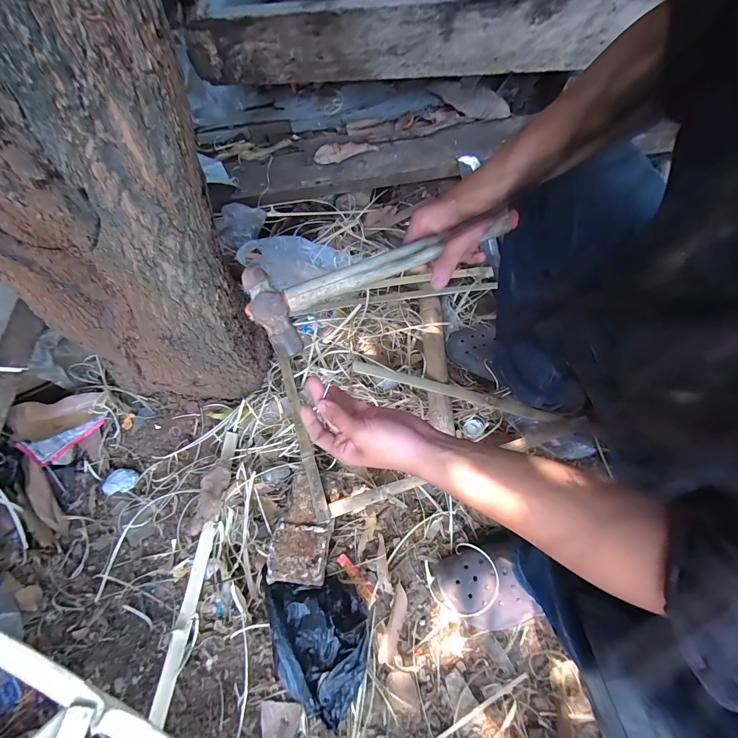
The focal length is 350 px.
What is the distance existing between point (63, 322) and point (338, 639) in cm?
61.1

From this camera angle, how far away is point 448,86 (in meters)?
0.856

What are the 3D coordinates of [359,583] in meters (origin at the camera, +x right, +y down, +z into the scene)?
(-0.017, 0.364, 0.596)

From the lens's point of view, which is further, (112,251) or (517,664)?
(517,664)

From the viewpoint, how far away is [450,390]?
67.7 cm

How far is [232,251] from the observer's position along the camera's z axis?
832mm

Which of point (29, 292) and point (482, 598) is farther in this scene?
point (482, 598)

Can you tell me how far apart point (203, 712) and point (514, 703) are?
0.476m

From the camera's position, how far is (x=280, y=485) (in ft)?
2.115

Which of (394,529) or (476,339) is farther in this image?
(476,339)

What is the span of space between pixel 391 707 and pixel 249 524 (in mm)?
350

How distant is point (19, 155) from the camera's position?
0.944 feet

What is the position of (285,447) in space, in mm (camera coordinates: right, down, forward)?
(-157, 148, 659)

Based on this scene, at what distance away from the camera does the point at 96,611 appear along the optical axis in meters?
0.591

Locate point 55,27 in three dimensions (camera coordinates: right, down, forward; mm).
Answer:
(-207, -225, 232)

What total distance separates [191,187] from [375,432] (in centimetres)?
31.9

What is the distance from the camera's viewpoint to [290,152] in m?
0.863

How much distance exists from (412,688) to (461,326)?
0.637 m

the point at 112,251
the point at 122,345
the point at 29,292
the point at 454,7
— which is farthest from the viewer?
the point at 454,7

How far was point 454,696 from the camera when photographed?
0.530m

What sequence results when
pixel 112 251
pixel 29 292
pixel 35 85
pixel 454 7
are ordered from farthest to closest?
pixel 454 7, pixel 29 292, pixel 112 251, pixel 35 85

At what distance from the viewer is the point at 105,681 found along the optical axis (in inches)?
21.97

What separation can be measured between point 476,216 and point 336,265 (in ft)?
1.709
